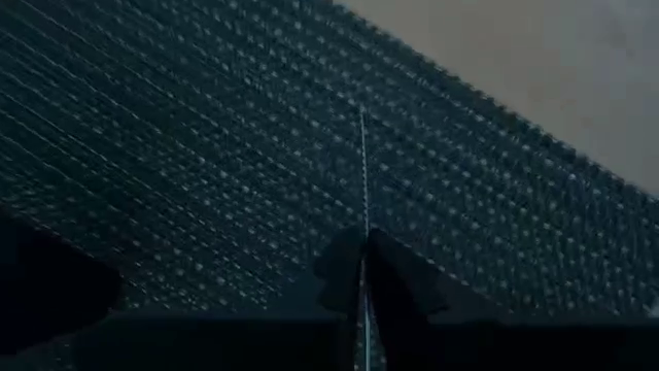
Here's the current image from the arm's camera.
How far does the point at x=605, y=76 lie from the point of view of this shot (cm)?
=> Roughly 13.8 centimetres
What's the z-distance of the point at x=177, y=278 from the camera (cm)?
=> Roughly 14.2 centimetres
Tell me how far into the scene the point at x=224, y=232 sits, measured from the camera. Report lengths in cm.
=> Roughly 14.1 centimetres
